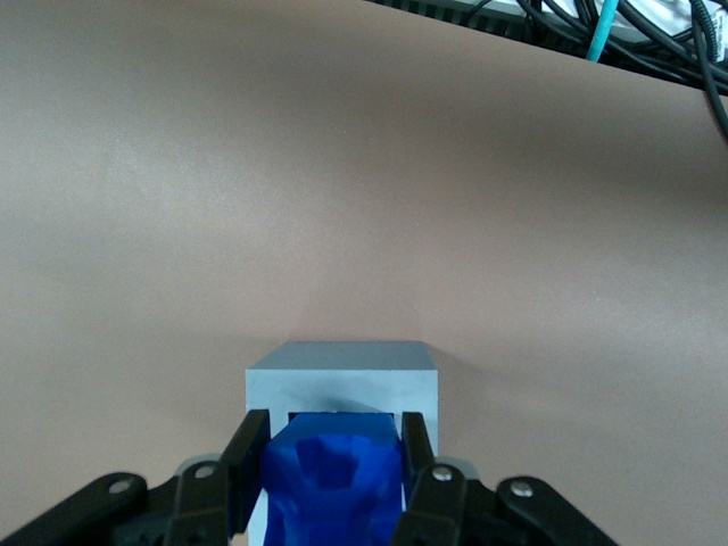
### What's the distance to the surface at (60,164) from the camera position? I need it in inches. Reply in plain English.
From the viewpoint of this photo, the surface at (60,164) is 11.3in away.

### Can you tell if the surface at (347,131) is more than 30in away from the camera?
no

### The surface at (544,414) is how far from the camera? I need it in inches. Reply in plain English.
Measured from the camera, the surface at (544,414) is 11.0in away.

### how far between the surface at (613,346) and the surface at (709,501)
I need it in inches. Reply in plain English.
The straight-line distance between the surface at (613,346) and the surface at (709,501) is 4.5in.

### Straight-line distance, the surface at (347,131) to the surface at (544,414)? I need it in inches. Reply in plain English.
A straight line from the surface at (347,131) to the surface at (544,414) would be 8.7in long.

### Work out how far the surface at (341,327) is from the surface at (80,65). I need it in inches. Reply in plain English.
The distance separating the surface at (341,327) and the surface at (80,65) is roughly 9.6in.

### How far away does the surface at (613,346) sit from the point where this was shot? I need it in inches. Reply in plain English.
Along the camera's viewing axis, the surface at (613,346) is 10.9in out.

